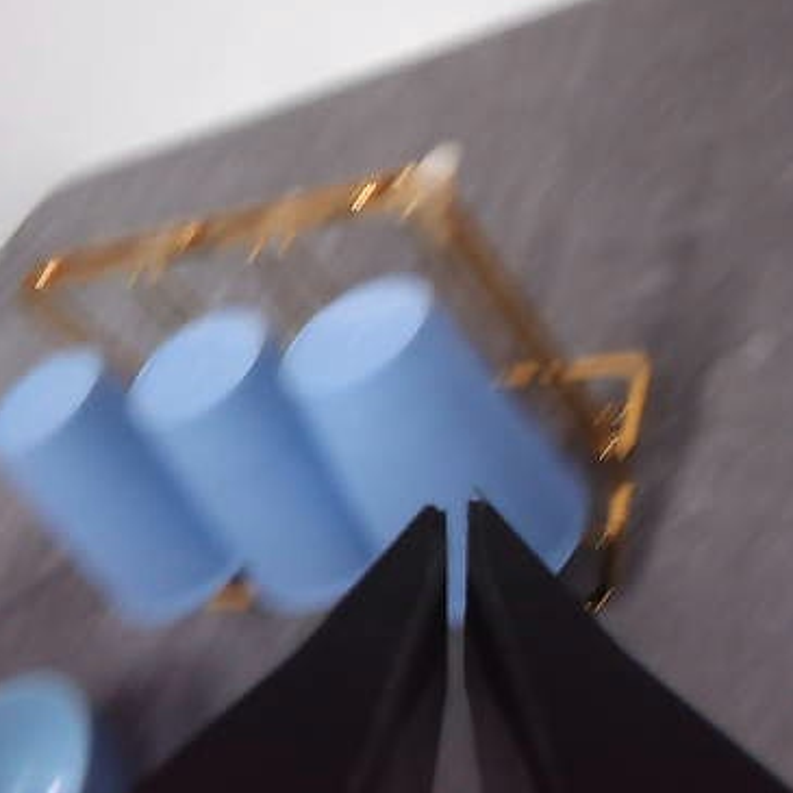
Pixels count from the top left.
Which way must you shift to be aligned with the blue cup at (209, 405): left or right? Left.
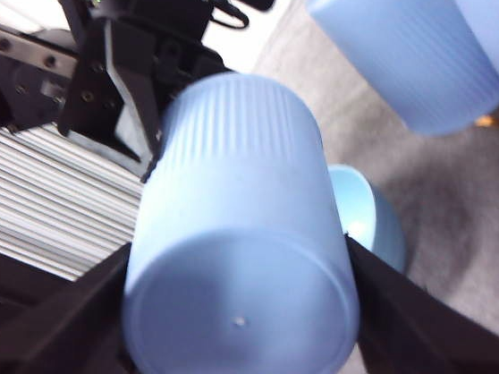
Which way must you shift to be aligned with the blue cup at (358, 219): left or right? Right.
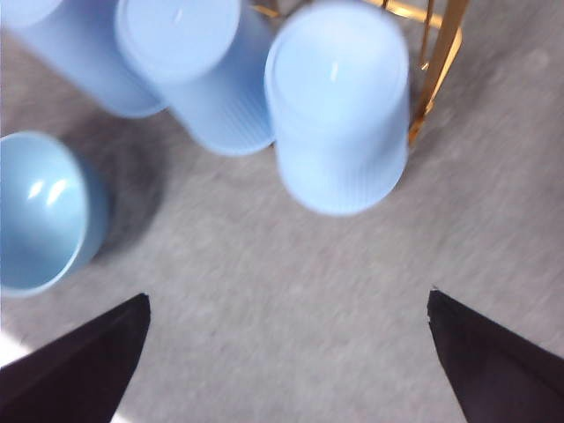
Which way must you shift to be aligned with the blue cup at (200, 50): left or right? Left.
